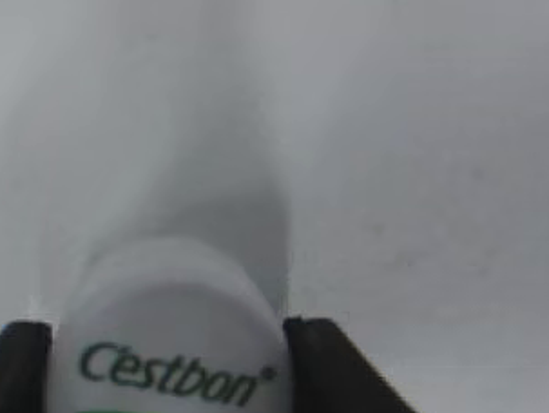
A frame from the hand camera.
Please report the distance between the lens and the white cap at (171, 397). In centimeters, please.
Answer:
10.4 cm
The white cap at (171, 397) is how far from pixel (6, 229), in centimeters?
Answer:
3.1 cm
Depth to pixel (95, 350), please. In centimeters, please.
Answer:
10.2 cm
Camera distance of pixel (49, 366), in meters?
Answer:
0.105 m
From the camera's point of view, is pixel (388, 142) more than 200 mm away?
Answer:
no
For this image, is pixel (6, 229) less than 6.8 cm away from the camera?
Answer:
no
